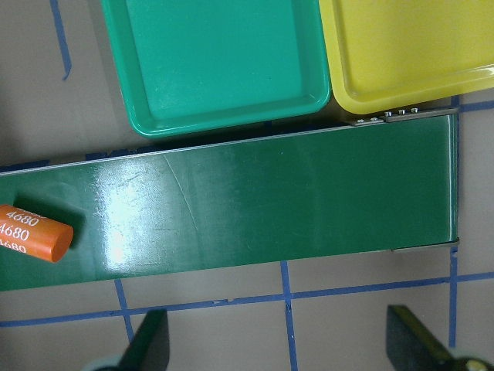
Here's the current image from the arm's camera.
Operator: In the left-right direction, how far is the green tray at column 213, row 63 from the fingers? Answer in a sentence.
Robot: The arm's lateral step to align the jaws with the green tray at column 213, row 63 is 5.7 cm left.
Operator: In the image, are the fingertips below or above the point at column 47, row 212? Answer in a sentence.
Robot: The fingertips appear below the point at column 47, row 212 in the image.
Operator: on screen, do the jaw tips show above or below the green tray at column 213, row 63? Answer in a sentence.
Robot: The jaw tips appear below the green tray at column 213, row 63 in the picture.
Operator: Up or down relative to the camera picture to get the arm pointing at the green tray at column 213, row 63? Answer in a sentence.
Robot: To face the green tray at column 213, row 63 head-on, the arm should shift in its camera frame up.
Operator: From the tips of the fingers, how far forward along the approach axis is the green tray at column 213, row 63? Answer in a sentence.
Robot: Looking down the gripper's axis, the fingertips are behind the green tray at column 213, row 63 by 30.8 cm.
